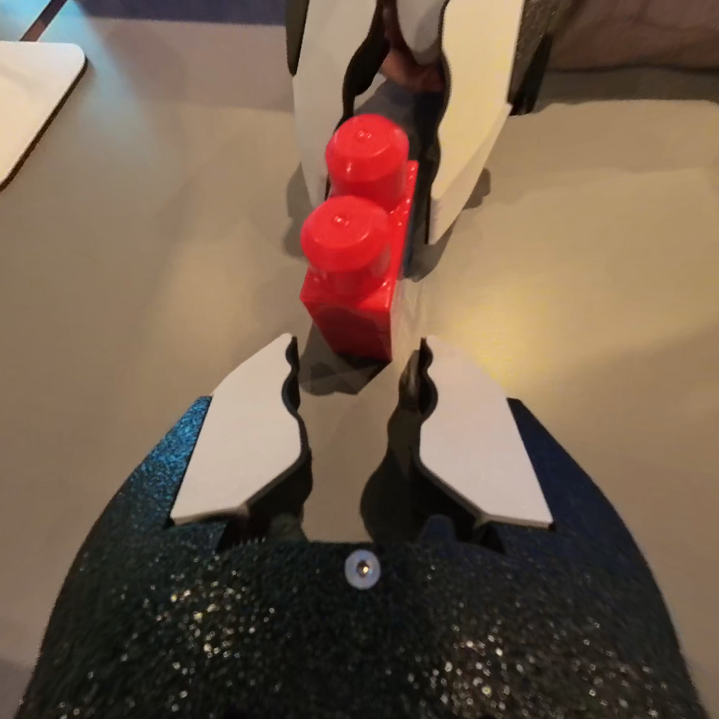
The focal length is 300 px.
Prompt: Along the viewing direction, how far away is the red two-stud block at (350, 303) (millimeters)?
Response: About 101 mm.

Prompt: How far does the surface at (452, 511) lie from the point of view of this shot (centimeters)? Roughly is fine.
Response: It's 7 cm away.

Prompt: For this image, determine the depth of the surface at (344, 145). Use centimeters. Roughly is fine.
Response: That's 9 cm.

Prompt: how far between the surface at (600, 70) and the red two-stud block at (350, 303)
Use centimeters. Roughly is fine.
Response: Roughly 25 cm in a straight line.

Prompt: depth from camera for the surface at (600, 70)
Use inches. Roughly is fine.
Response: Approximately 8 in.

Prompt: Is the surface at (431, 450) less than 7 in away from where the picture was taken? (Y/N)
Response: Y

